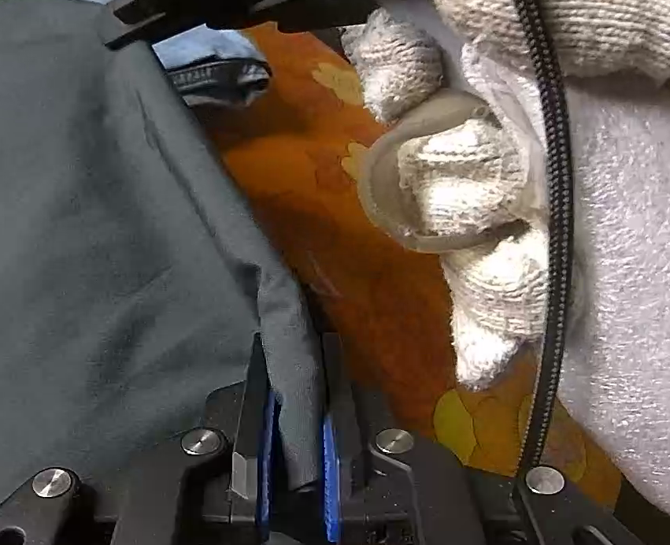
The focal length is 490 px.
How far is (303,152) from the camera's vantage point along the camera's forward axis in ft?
0.970

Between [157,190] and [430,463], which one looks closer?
[430,463]

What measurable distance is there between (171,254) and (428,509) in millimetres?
96

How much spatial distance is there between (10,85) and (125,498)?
0.148 metres

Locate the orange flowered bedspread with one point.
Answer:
[346, 191]

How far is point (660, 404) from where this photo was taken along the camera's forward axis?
0.224ft

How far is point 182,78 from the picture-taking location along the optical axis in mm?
215

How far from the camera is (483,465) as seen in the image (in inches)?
8.37

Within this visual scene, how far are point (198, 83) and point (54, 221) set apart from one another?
0.427ft

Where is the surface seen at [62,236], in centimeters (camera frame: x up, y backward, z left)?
(0.9, -12.1, 7.7)

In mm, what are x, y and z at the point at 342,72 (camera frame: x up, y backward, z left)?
(178, -404, -8)

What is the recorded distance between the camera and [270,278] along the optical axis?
0.375ft

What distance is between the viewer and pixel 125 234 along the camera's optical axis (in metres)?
0.128

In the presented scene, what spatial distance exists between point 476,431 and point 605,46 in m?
0.203

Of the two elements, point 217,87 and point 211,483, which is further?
point 217,87

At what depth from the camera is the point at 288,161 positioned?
282 millimetres

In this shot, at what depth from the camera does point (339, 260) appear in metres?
0.249
